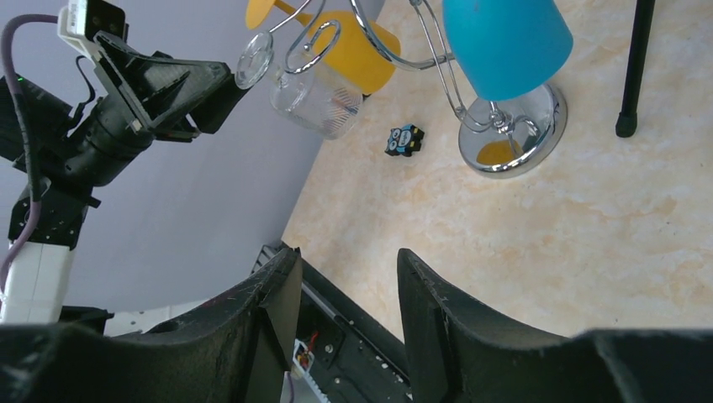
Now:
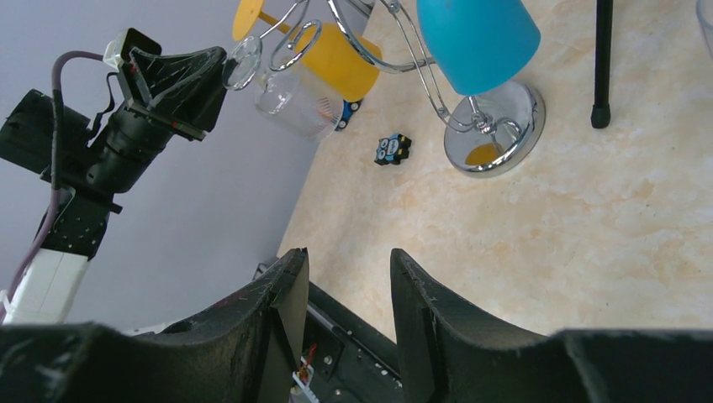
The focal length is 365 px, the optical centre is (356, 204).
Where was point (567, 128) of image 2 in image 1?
[589, 134]
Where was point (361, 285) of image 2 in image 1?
[366, 276]
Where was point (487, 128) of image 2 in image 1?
[504, 128]
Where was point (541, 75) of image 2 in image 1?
[565, 74]
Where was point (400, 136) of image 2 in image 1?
[413, 127]
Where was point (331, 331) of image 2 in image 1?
[333, 319]
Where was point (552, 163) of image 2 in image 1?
[570, 169]
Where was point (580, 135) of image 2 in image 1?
[602, 142]
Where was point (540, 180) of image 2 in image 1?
[556, 186]
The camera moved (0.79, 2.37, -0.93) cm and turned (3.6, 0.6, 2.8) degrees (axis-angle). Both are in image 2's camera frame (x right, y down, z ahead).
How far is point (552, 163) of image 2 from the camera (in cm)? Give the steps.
In image 1: (570, 169)
Lens distortion: small
With the camera's turn undone = (570, 169) rotated by (-3.6, -0.6, -2.8) degrees = (562, 182)
Shift in y = 182 - 163 = 19 px
Pixels from centre = 182 - 204 = -22 px
Depth = (focal length × move down - pixels from centre × move ahead) / shift = (365 × 2.37 - (-22) × (-0.93)) / 19 = (865.05 - 20.46) / 19 = 844.59 / 19 = 44.5 cm
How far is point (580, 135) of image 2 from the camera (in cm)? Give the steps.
In image 1: (602, 142)
Lens distortion: small
With the camera's turn undone = (602, 142) rotated by (-3.6, -0.6, -2.8) degrees = (591, 154)
Shift in y = 154 - 135 = 19 px
Pixels from centre = 154 - 204 = -50 px
Depth = (focal length × move down - pixels from centre × move ahead) / shift = (365 × 2.37 - (-50) × (-0.93)) / 19 = (865.05 - 46.5) / 19 = 818.55 / 19 = 43.1 cm
